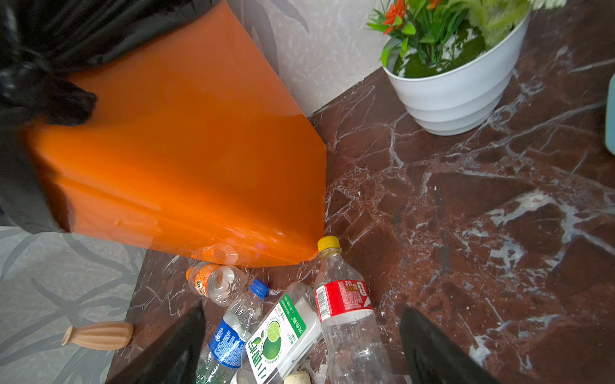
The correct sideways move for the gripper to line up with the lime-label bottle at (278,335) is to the left.
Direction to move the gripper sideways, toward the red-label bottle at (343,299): right.
